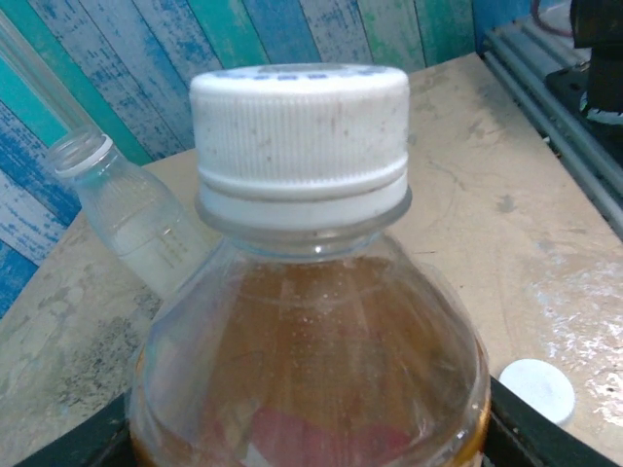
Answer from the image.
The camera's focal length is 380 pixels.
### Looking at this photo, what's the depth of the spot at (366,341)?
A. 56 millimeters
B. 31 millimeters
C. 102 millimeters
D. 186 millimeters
A

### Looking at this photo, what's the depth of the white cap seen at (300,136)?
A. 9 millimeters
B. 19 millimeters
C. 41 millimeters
C

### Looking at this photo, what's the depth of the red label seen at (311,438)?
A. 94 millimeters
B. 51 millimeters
B

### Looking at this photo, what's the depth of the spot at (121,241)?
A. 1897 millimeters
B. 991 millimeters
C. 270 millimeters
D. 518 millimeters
C

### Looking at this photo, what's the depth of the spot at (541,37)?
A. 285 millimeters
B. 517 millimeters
B

